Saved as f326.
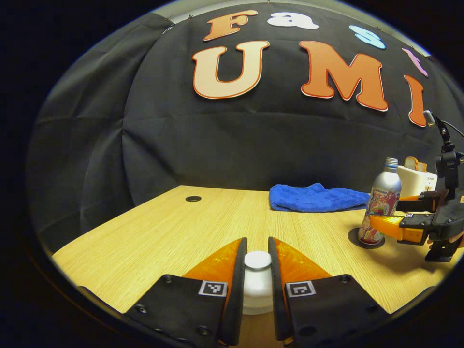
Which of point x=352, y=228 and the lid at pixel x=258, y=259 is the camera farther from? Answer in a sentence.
The more distant is point x=352, y=228.
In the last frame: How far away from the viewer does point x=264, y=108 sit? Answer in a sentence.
That's 501 millimetres.
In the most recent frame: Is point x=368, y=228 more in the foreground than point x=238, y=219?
yes
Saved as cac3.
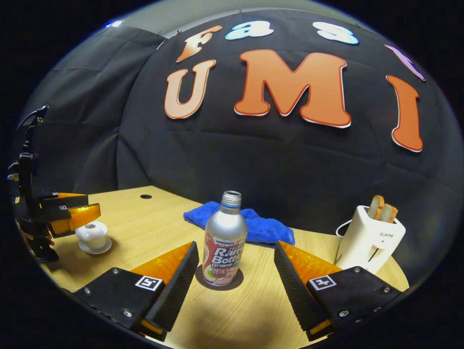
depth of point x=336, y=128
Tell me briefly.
387 millimetres, roughly.
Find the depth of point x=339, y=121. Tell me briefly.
Close to 369 millimetres.
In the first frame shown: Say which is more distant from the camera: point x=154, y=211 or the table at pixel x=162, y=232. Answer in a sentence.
Point x=154, y=211 is the farther one.
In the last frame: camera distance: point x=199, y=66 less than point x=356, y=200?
no
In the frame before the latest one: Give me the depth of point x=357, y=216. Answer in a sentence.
It's roughly 318 millimetres from the lens.
